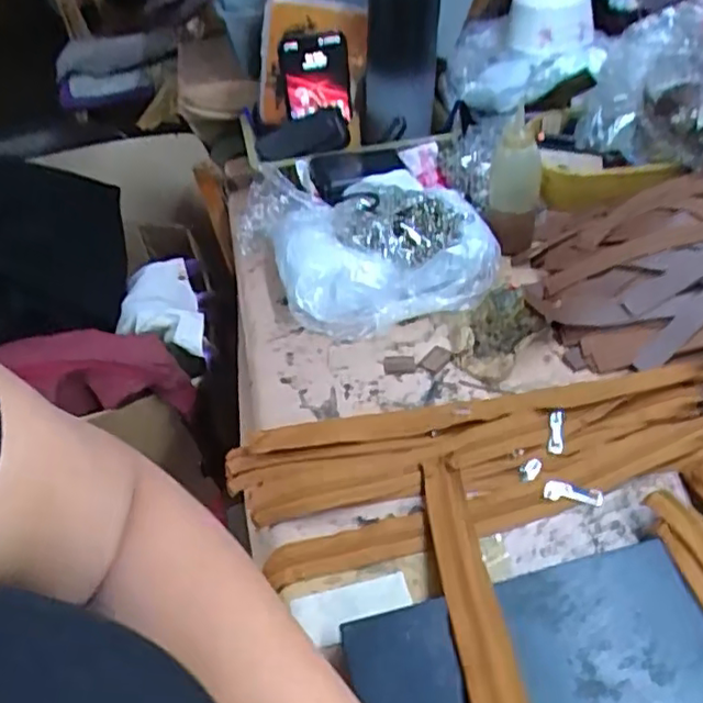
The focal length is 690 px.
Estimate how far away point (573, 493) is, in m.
0.490
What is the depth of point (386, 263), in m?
0.635
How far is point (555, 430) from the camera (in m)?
0.526
